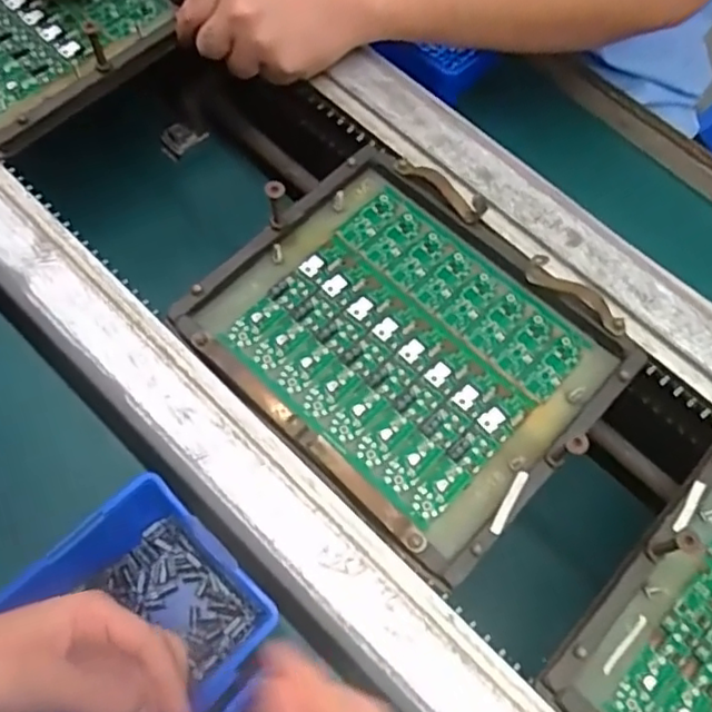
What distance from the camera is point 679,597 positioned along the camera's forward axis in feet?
1.168

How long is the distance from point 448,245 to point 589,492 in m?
0.197

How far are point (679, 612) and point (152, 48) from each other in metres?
0.478

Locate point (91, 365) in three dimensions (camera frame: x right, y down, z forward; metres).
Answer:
(-0.146, 0.005, 0.382)

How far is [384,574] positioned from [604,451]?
20.1cm

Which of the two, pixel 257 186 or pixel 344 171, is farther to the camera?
pixel 257 186

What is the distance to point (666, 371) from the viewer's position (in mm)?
402

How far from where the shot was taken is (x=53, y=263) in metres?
0.407

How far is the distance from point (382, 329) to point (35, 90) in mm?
291

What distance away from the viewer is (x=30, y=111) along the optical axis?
45.1cm

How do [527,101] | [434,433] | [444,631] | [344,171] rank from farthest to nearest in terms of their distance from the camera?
1. [527,101]
2. [344,171]
3. [434,433]
4. [444,631]

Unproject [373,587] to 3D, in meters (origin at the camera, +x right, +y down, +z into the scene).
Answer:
(0.009, 0.115, 0.343)

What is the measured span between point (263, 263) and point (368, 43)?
0.568ft

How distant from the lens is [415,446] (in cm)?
38.2

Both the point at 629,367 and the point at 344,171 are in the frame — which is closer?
the point at 629,367

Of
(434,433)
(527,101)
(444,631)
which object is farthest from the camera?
(527,101)

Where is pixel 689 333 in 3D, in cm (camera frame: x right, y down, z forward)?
(19.5, -1.3, 40.4)

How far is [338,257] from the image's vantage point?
427 mm

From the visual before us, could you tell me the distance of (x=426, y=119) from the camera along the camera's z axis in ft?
1.511

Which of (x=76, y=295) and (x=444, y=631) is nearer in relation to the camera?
(x=444, y=631)

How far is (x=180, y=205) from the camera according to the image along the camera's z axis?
61.8 cm

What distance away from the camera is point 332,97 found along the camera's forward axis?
1.520 ft

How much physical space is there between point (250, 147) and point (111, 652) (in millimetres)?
376
